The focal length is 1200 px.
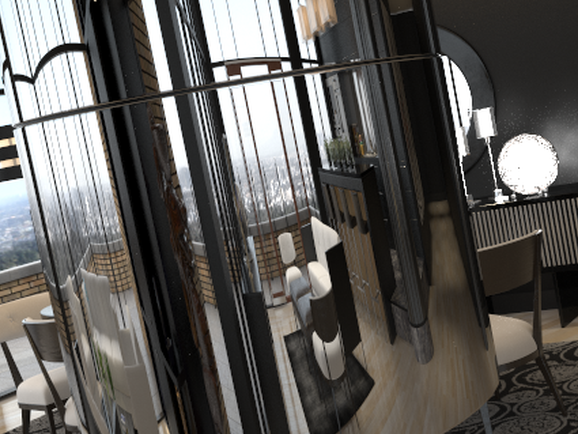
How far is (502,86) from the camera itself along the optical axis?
7366 mm

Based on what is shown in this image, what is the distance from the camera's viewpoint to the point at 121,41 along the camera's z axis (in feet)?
5.41

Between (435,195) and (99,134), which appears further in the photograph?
(435,195)

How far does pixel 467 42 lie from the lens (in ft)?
24.3

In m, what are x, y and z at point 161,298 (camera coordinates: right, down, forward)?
(-0.18, 0.11, 1.68)

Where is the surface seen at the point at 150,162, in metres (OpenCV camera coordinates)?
(-0.19, -0.07, 1.66)

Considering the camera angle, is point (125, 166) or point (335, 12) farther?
point (335, 12)

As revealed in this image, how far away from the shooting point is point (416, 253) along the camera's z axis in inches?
73.6

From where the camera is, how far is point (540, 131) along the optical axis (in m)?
7.29

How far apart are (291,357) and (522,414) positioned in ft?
11.9

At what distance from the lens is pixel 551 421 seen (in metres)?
4.93

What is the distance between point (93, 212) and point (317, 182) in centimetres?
32

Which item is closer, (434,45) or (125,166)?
(125,166)

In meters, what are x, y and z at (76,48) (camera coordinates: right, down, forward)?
(-0.29, -0.23, 1.66)

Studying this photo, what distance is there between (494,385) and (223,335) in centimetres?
61

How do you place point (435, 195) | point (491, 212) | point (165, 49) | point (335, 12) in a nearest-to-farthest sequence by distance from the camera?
point (165, 49) → point (335, 12) → point (435, 195) → point (491, 212)

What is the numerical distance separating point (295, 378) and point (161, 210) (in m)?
0.31

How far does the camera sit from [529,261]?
485cm

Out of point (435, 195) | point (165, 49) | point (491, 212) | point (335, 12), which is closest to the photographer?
point (165, 49)

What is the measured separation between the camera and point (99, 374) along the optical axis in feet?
5.68

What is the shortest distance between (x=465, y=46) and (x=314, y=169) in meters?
5.86

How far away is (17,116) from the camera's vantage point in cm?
177

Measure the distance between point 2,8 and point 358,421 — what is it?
777 millimetres
